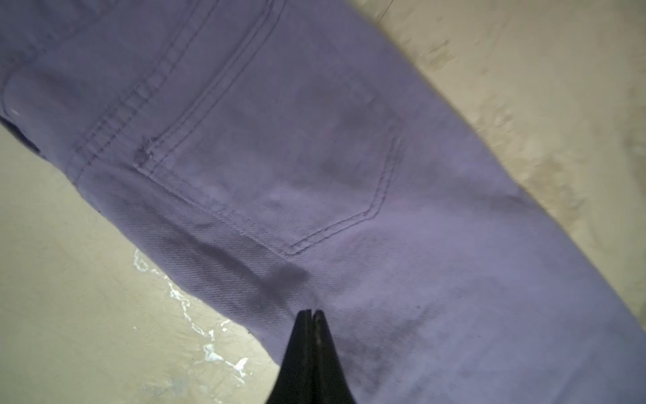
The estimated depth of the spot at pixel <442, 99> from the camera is 6.9 in.
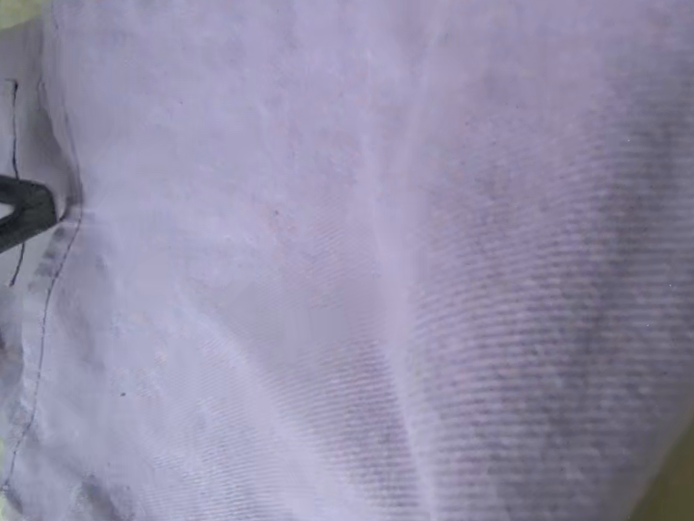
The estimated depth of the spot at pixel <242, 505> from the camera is 7.7 in.
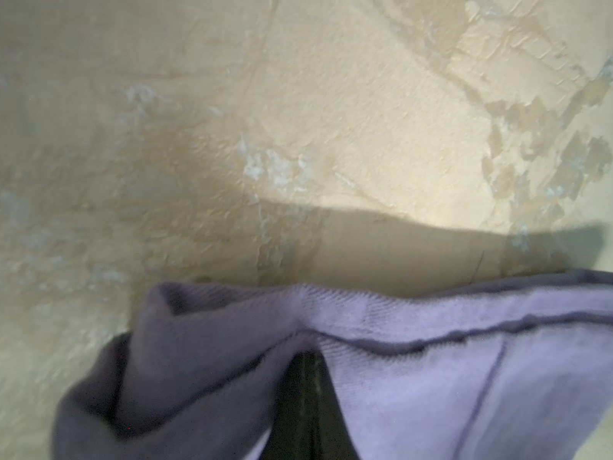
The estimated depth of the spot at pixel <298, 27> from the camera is 3.2 in.
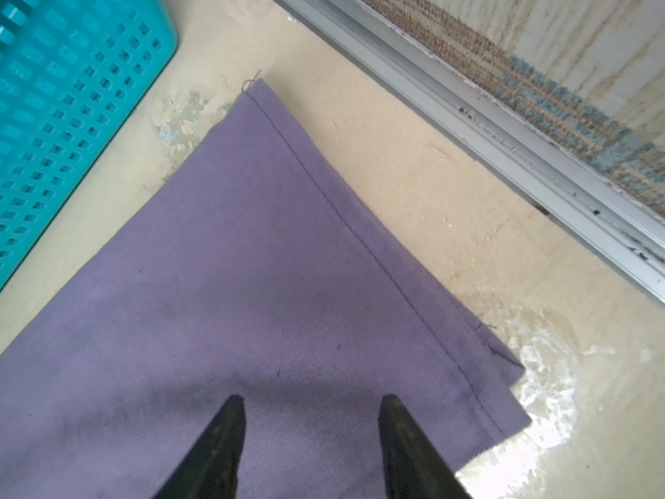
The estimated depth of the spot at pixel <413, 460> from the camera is 2.7 in.
